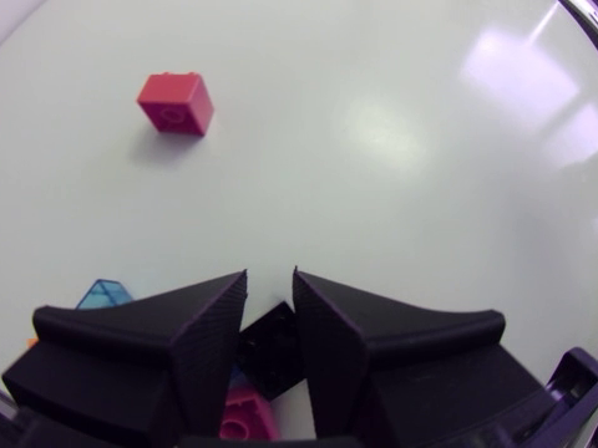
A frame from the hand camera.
From where this photo was taken, how far away is the black brick seen at (274, 355)? Answer in meters. Roughly is fine. Digits only. 0.10
Guess how far the surface at (280, 390) is from the lens. Answer in meters. Roughly is fine. Digits only. 0.10
What distance separates the surface at (257, 136) from the camera? Answer in meters. Roughly is fine. Digits only. 0.14
What's the distance to the surface at (130, 198) from the camera position? Answer in meters. Roughly is fine. Digits only. 0.13
what is distance of the surface at (224, 264) to the camera
Answer in meters. Roughly is fine. Digits only. 0.13
How much distance separates the camera from the surface at (386, 192)? Answer in meters. Roughly is fine. Digits only. 0.14
